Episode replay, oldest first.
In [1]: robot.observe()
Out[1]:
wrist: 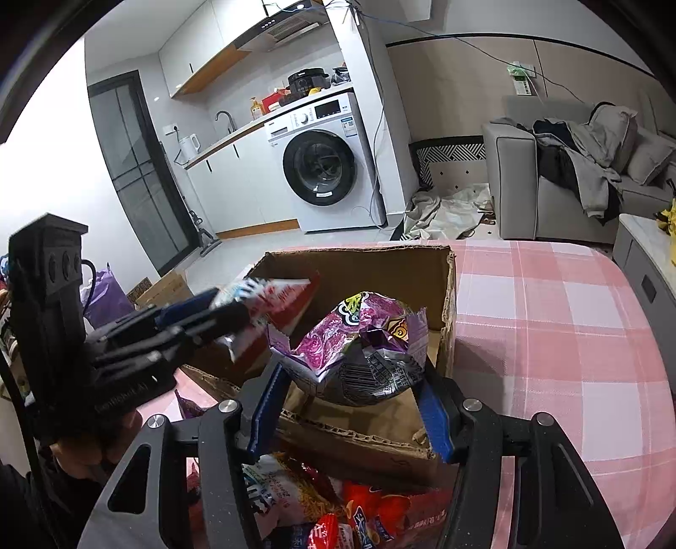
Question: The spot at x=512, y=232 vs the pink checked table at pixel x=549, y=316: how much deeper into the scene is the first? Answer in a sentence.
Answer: Depth-wise, the spot at x=512, y=232 exceeds the pink checked table at pixel x=549, y=316 by 1.01 m.

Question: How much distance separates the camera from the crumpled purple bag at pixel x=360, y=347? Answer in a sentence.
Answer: Along the camera's viewing axis, the crumpled purple bag at pixel x=360, y=347 is 0.09 m out.

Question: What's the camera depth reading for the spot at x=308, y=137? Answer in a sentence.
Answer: The picture puts the spot at x=308, y=137 at a depth of 1.89 m.

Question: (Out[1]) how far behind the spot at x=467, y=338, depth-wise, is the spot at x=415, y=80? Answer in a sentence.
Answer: Relative to the camera, the spot at x=415, y=80 is deeper than the spot at x=467, y=338 by 1.46 m.

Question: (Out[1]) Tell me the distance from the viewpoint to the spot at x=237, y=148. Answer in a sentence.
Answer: The camera is separated from the spot at x=237, y=148 by 2.09 m.

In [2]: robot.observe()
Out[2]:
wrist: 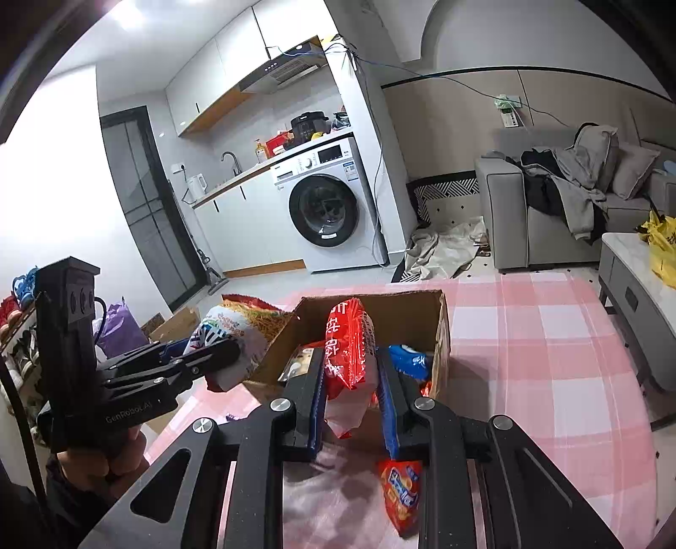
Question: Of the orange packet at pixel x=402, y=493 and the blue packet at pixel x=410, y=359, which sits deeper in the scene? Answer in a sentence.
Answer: Between the orange packet at pixel x=402, y=493 and the blue packet at pixel x=410, y=359, the object deeper in the scene is the blue packet.

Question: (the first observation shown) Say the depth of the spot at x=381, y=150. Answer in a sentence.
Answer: The range from the camera to the spot at x=381, y=150 is 1.93 m.

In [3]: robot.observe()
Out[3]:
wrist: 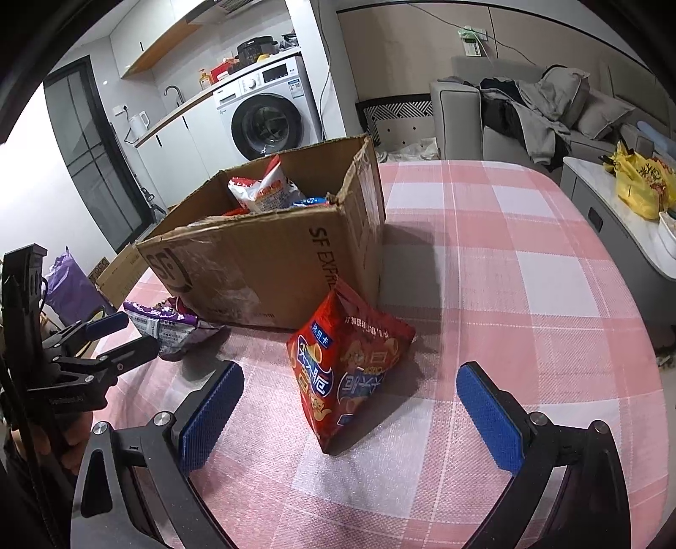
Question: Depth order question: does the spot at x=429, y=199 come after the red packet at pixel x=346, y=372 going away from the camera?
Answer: yes

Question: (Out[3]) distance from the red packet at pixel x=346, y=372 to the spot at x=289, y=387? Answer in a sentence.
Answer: Going straight from the red packet at pixel x=346, y=372 to the spot at x=289, y=387 covers 0.08 m.

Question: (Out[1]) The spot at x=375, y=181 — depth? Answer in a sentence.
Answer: The distance between the lens and the spot at x=375, y=181 is 2.10 m.

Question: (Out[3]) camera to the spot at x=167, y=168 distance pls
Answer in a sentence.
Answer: The spot at x=167, y=168 sits 2.07 m from the camera.

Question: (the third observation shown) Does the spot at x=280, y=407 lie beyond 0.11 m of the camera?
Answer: yes

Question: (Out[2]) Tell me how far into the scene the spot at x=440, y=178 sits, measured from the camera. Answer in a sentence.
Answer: By my estimate, the spot at x=440, y=178 is 2.30 m from the camera.

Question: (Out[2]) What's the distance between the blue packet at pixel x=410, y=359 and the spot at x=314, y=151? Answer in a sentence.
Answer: The distance separating the blue packet at pixel x=410, y=359 and the spot at x=314, y=151 is roughly 2.26 m.

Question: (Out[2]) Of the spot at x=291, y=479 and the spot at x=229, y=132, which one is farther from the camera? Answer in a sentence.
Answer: For the spot at x=229, y=132 versus the spot at x=291, y=479, the deeper object is the spot at x=229, y=132.

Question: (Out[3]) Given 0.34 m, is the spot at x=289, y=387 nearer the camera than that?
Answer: yes

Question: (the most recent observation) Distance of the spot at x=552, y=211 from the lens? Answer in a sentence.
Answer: The distance between the lens and the spot at x=552, y=211 is 0.29 m.

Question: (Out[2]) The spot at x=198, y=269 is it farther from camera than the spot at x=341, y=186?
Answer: yes

